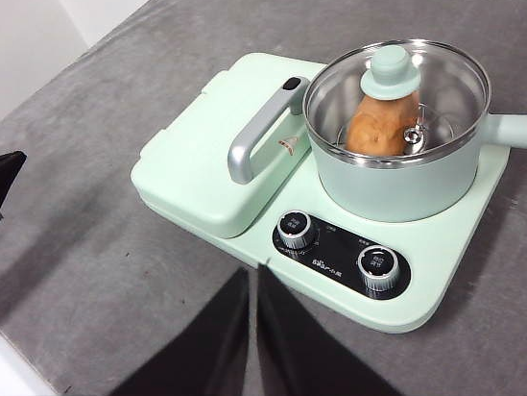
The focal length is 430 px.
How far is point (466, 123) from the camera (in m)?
0.375
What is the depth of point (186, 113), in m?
0.548
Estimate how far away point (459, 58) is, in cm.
39.0
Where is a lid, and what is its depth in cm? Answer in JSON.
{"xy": [452, 92], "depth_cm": 39.7}
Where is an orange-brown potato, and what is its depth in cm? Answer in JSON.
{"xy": [380, 121], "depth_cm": 38.0}
